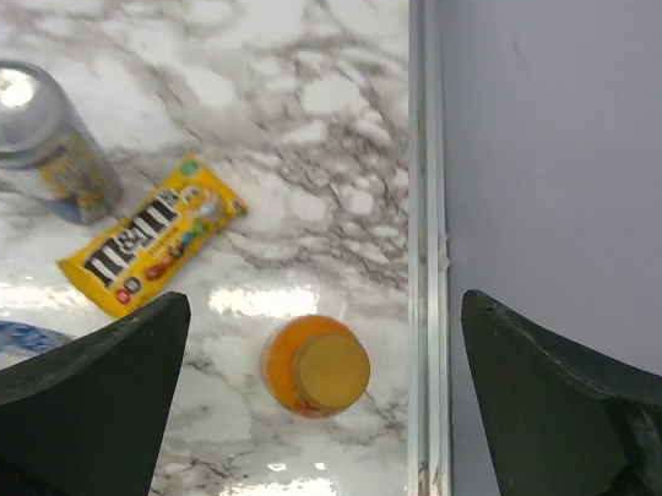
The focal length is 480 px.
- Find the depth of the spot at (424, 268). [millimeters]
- 407 mm.
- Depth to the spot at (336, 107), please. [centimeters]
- 41.3 cm.
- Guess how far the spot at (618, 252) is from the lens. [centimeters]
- 24.2 cm.
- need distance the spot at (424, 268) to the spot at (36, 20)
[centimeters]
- 36.7 cm.
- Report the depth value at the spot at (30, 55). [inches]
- 14.5 in.
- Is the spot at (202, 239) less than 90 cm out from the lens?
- Yes.
